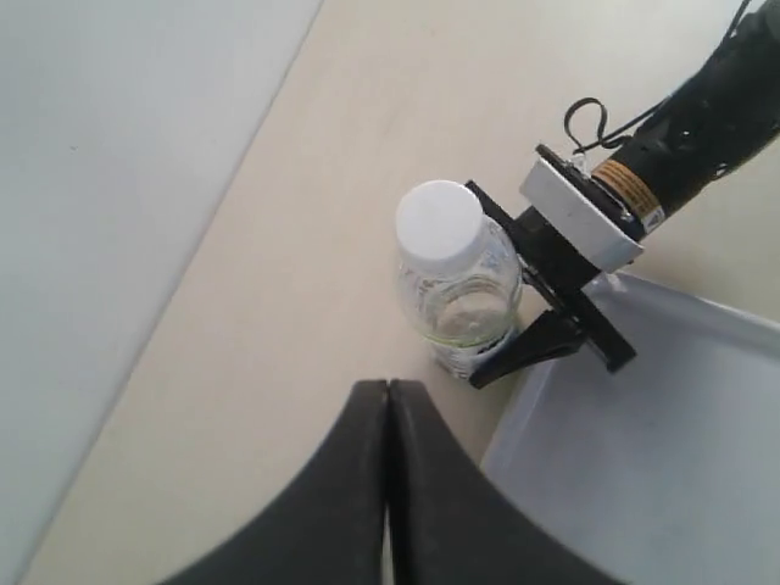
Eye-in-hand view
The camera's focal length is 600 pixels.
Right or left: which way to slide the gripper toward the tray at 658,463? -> right
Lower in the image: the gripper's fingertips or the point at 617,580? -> the point at 617,580
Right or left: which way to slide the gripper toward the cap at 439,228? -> right
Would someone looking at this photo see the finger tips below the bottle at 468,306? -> yes
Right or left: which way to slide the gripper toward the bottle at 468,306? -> right
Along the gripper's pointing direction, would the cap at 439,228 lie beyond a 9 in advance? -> no
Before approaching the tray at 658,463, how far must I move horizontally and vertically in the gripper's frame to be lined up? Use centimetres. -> 17.7 cm to the right, then 19.1 cm down
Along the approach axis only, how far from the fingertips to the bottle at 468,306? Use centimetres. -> ~17.4 cm
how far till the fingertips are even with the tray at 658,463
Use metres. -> ~0.227 m
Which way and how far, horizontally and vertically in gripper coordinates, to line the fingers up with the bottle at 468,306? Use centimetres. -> 3.9 cm to the right, then 5.3 cm down
